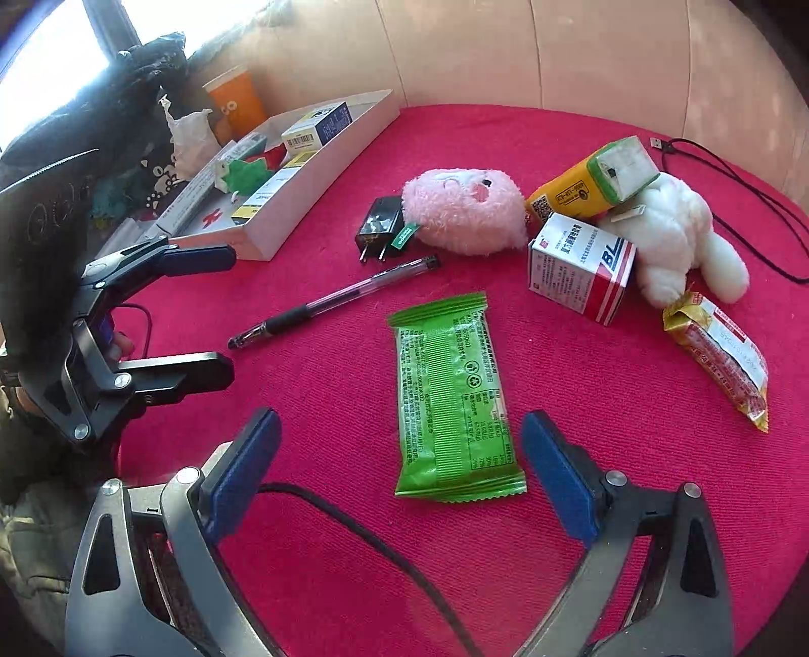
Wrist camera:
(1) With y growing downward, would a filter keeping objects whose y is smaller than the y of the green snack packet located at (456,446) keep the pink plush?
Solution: Yes.
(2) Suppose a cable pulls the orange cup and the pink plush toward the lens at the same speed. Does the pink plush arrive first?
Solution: Yes.
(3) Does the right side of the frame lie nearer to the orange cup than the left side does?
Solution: No.
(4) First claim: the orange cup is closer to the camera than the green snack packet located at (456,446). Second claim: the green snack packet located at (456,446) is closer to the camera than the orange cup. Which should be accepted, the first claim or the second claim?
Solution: The second claim.
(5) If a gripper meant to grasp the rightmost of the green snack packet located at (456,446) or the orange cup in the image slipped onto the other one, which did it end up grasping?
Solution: The orange cup.
